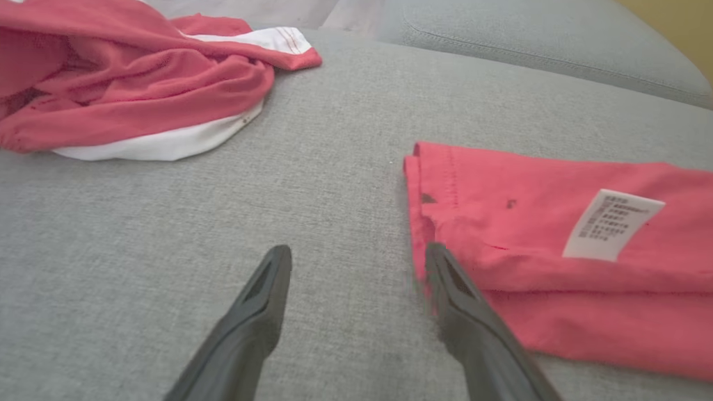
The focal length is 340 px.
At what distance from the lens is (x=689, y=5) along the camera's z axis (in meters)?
0.673

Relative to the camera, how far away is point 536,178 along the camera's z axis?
0.590 feet

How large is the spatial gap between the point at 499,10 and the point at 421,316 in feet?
1.892

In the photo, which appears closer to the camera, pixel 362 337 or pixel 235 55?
pixel 362 337

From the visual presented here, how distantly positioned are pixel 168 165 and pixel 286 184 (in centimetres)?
6.5

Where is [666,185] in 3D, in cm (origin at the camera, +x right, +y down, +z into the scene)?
(16.9, -0.8, 18.0)

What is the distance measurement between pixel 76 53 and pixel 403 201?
0.627 ft

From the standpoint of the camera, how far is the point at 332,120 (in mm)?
224

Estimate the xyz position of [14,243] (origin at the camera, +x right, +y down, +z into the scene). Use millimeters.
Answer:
(-152, 19, 144)

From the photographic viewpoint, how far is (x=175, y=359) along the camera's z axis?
117 mm

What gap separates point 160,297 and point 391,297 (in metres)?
0.093

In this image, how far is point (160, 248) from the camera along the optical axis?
0.147 m

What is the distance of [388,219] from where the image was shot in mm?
168

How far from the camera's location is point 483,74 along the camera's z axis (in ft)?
1.032

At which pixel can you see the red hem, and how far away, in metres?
(643, 287), 0.137 metres

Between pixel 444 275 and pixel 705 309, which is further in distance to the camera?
pixel 705 309

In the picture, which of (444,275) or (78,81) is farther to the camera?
(78,81)

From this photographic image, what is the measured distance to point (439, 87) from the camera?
0.275m
